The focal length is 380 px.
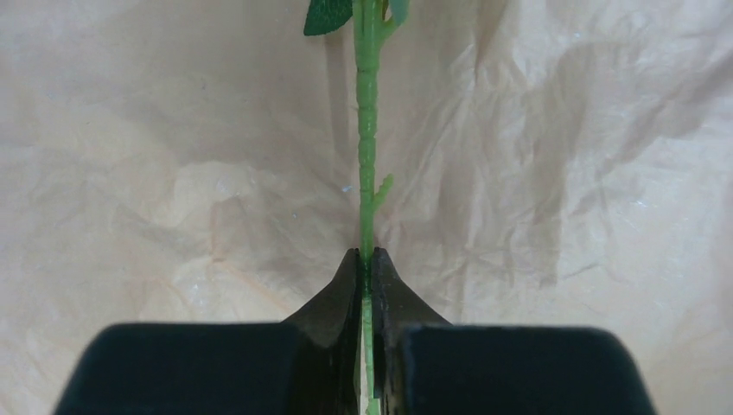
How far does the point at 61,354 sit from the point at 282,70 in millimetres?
178

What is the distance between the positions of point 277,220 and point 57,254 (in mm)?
100

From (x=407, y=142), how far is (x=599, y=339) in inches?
4.17

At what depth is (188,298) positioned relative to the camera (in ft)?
0.547

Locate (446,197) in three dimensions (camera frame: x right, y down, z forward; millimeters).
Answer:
(28, -5, 136)

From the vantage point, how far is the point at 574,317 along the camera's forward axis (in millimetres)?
145

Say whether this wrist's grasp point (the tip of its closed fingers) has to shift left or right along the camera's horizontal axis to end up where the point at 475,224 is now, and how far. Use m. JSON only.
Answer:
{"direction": "right", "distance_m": 0.040}

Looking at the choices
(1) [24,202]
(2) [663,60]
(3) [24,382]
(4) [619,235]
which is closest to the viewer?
(2) [663,60]

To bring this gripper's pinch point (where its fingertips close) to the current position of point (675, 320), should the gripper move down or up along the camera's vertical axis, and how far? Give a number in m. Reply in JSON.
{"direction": "down", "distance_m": 0.024}

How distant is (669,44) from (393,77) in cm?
7.8

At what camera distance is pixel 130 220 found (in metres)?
0.152

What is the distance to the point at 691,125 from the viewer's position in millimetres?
108

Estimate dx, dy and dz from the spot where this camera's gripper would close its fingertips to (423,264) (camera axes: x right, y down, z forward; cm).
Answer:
(2.2, 0.2, -0.1)

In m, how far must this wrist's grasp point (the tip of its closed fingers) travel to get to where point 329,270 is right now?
0.018

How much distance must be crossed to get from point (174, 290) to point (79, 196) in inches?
2.10

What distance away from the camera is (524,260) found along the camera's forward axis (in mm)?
137

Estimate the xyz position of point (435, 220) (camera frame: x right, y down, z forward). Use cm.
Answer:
(2.4, 0.3, 14.0)

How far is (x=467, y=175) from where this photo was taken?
13.2 cm

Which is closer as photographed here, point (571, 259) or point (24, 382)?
point (571, 259)

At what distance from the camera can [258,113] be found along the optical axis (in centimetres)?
13.4

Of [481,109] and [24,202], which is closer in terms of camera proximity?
[481,109]

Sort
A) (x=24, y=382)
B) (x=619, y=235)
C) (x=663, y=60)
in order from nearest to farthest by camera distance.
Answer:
(x=663, y=60), (x=619, y=235), (x=24, y=382)

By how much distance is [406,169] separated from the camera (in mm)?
136

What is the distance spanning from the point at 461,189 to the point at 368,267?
0.043 meters

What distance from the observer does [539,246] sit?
0.134m

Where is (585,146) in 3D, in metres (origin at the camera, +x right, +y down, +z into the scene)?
(0.068, -0.021, 0.117)

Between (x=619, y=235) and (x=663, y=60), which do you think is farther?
(x=619, y=235)
